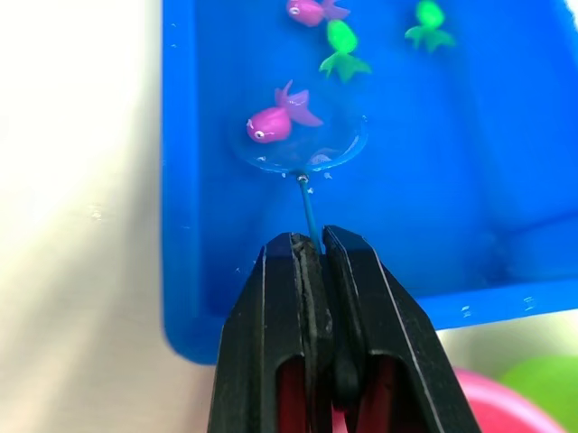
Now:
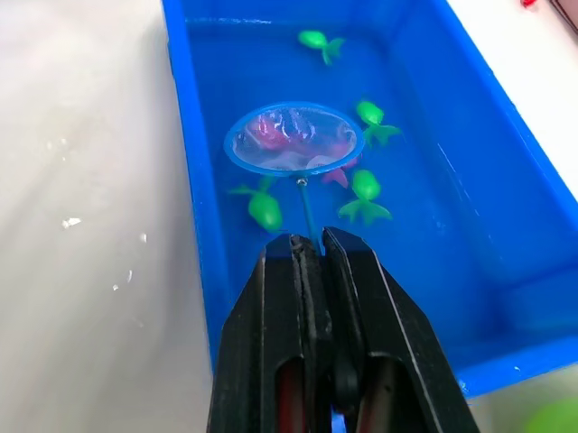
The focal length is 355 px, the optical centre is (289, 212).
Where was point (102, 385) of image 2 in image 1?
[62, 277]
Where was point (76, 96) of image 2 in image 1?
out of view
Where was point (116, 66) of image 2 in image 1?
out of view
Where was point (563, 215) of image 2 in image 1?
out of view
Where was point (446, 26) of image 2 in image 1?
out of view
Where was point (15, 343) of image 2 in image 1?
out of view
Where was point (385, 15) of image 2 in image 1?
out of view
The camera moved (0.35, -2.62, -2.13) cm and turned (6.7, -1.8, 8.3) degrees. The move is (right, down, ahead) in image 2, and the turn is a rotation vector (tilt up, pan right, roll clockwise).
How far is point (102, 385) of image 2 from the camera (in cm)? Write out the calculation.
Same point in image 1: (62, 277)
Lens distortion: small
Corrected for the turn = (62, 277) rotated by (-6.7, 1.8, -8.3) degrees = (85, 351)
Shift in y = 351 - 385 = -34 px
Pixels from centre = 351 - 212 = 139 px
Depth = (focal length * move down - pixels from centre * move ahead) / shift = (355 * (-2.62) - 139 * (-2.13)) / (-34) = (-930.1 - (-296.07)) / (-34) = -634.03 / (-34) = 18.6 cm
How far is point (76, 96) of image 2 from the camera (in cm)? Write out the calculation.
Same point in image 1: out of view, so can't triangulate
Depth ≈ 25.1 cm
